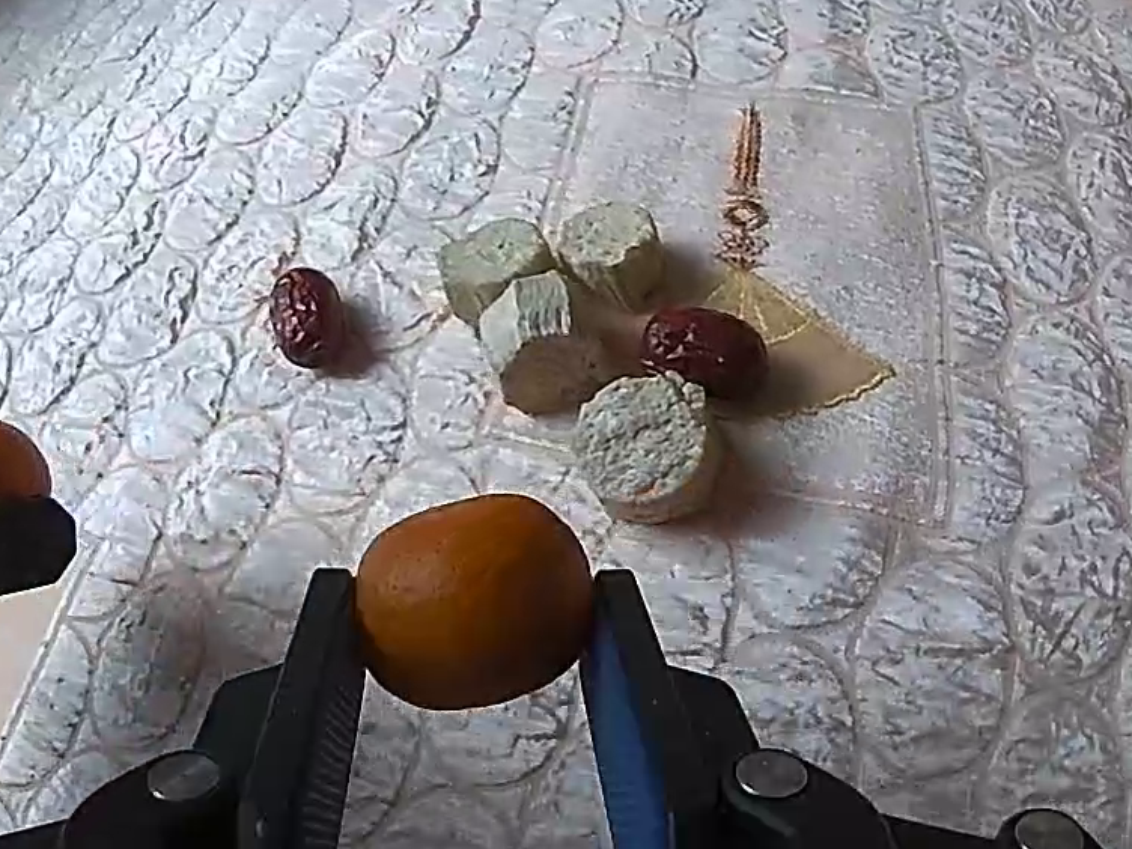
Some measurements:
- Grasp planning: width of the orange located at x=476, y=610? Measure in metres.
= 0.030
